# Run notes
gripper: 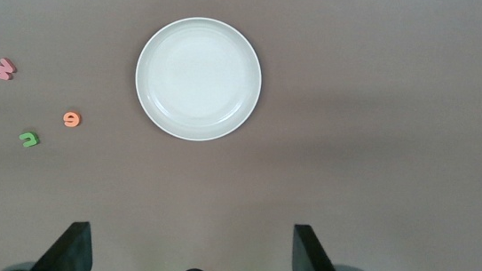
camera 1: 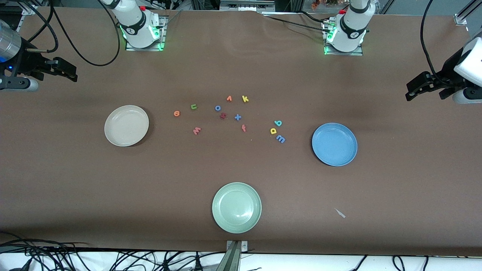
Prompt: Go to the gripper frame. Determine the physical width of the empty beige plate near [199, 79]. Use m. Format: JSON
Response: {"value_m": 0.201}

